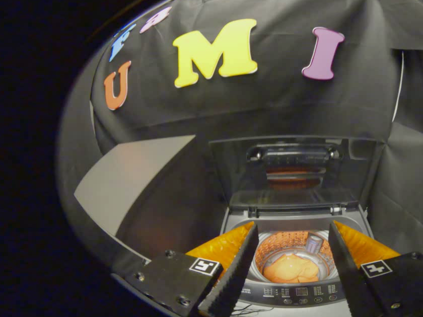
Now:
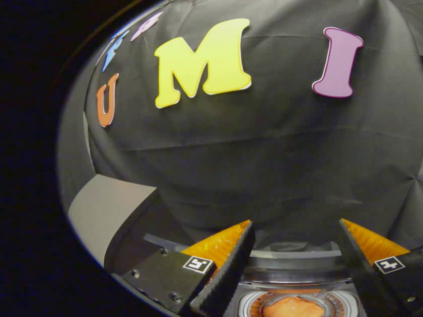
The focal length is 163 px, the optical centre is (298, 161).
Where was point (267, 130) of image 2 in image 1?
[267, 103]
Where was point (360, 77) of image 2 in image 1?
[341, 64]
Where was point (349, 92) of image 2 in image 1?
[331, 75]
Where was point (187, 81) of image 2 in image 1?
[205, 66]
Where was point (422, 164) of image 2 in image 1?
[391, 132]
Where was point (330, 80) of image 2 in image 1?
[316, 67]
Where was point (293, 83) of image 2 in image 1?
[289, 68]
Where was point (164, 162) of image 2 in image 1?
[178, 133]
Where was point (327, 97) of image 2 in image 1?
[313, 79]
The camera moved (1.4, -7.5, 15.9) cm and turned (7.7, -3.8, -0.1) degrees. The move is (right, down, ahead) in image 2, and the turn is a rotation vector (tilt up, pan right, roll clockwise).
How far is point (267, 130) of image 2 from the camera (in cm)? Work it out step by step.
Same point in image 1: (267, 103)
Lens distortion: too large to triangulate
Depth by eye ≈ 48.8 cm
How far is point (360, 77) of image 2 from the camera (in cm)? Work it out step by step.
Same point in image 1: (341, 64)
Lens distortion: too large to triangulate
Depth by eye ≈ 41.3 cm
